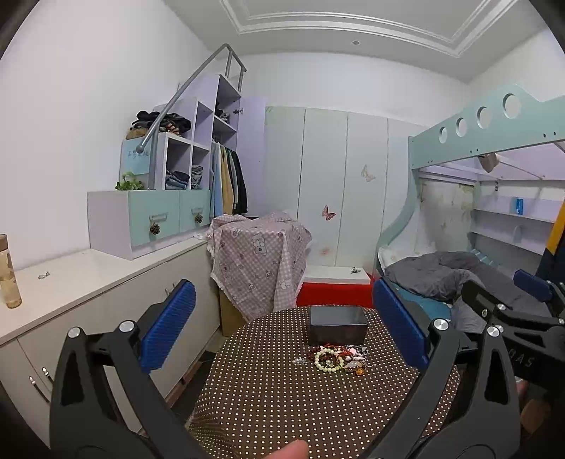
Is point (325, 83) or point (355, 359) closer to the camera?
point (355, 359)

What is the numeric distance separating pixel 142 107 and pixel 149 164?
1.864ft

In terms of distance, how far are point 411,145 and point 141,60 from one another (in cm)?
226.2

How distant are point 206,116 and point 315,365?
155.4cm

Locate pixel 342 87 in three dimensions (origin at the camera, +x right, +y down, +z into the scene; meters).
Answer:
(0.562, -1.262, 1.769)

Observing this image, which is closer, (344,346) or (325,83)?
(344,346)

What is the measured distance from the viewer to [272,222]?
5.188 feet

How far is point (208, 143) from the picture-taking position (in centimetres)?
138.3

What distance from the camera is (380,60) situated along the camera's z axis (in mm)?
1668

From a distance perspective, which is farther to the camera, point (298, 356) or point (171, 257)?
point (171, 257)

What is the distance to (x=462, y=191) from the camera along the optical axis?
169.4cm

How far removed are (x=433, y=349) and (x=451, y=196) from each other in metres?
2.351

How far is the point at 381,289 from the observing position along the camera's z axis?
10.4 centimetres

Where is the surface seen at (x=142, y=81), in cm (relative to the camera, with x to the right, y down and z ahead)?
(-91.7, -89.3, 98.1)

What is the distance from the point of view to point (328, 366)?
0.385 meters

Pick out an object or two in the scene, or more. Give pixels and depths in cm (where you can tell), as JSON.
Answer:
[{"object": "red box", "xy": [335, 293], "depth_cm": 163.4}, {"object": "round brown polka-dot table", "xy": [283, 406], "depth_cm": 27.7}, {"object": "cloth-covered stand", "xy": [261, 254], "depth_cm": 127.1}, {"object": "bottle", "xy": [9, 274]}, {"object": "white cabinet", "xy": [88, 279]}, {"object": "pale bead bracelet", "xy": [327, 360]}]

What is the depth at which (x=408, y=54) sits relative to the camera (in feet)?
4.862

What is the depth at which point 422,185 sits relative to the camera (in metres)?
1.767
